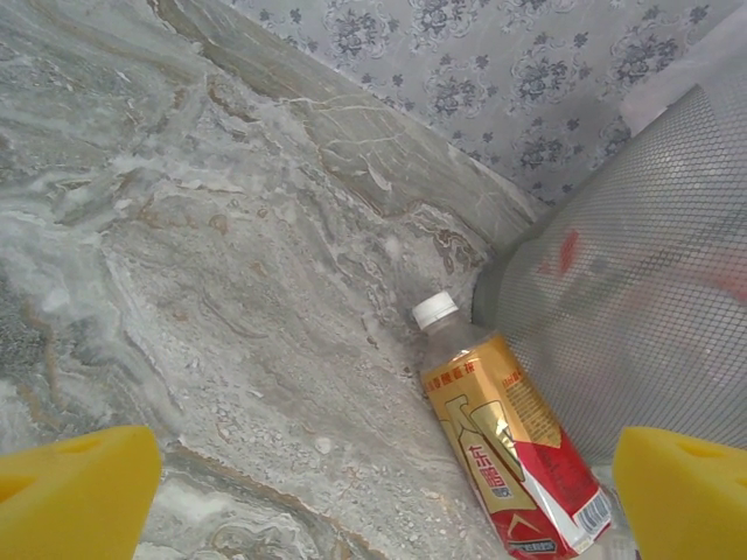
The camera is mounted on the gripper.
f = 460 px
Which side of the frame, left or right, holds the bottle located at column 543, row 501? Right.
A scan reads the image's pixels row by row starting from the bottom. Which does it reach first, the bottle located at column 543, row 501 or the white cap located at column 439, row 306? The bottle.
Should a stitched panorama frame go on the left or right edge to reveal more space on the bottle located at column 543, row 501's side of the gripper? Right.
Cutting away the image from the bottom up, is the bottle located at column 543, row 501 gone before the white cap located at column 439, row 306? Yes.
